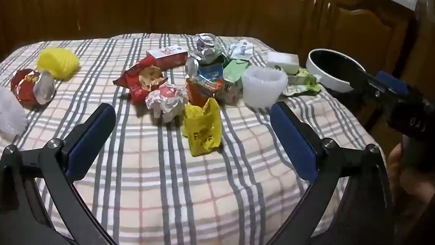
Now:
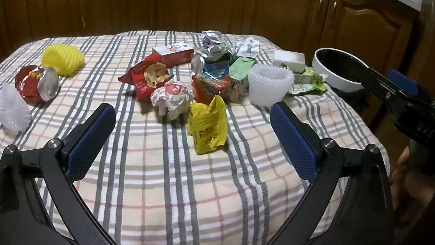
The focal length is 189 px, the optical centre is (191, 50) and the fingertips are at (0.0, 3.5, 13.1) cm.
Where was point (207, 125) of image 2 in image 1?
[202, 127]
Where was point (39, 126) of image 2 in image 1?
[35, 129]
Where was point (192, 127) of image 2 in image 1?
[187, 129]
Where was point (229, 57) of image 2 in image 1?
[222, 59]
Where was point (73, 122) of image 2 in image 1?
[69, 125]
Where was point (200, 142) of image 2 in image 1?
[195, 144]
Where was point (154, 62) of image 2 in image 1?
[148, 65]
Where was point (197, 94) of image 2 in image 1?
[192, 96]
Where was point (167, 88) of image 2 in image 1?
[162, 90]
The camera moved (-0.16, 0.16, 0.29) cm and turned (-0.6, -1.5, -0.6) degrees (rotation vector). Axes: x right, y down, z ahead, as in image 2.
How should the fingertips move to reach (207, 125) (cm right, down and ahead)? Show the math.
In image 1: (202, 127)
Lens distortion: small
With the camera's turn undone = (202, 127) rotated by (0.6, 1.5, 0.6) degrees = (206, 125)
Shift in x = 206 - 207 = -1 px, too small to triangulate
Estimated depth ~ 20.6 cm
Right of the camera ~ 1.8 cm
Down from the camera ~ 8.7 cm
From the fingertips = (right, down, depth) - fingertips = (1.8, 8.7, 20.6) - (0.0, 3.5, 13.1) = (1.8, 5.2, 7.5) cm
Would closing now pinch that exact spot? no
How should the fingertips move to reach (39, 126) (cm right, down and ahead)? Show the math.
In image 1: (35, 129)
Lens distortion: too large to triangulate
Estimated depth ~ 19.5 cm
Right of the camera ~ -22.9 cm
Down from the camera ~ 11.3 cm
From the fingertips = (right, down, depth) - fingertips = (-22.9, 11.3, 19.5) - (0.0, 3.5, 13.1) = (-22.9, 7.8, 6.4) cm
Would closing now pinch that exact spot? no
